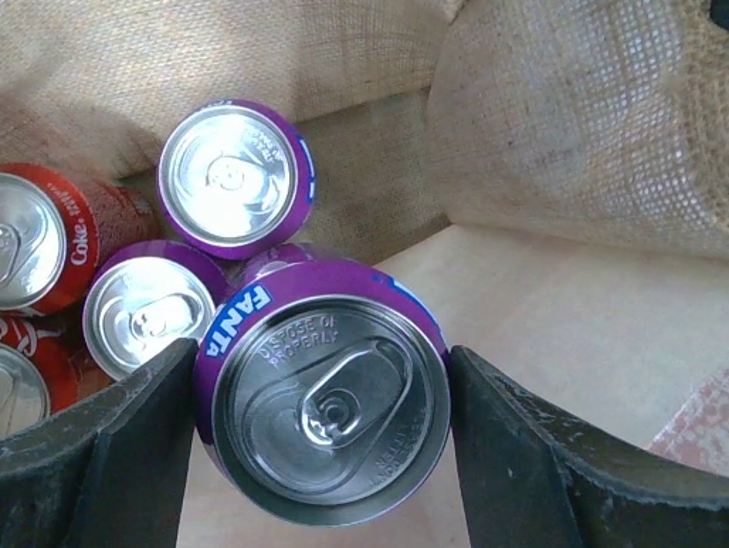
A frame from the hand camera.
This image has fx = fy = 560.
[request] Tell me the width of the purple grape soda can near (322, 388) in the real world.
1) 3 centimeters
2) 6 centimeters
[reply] 2
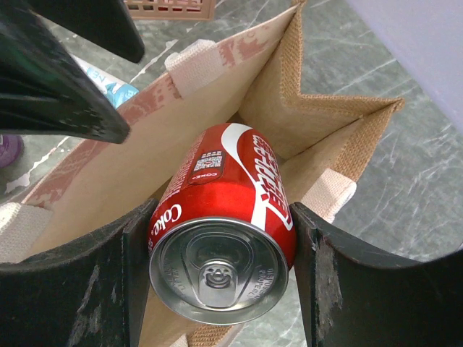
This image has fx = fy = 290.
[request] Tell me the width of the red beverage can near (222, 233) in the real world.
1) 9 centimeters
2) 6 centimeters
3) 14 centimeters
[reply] 2
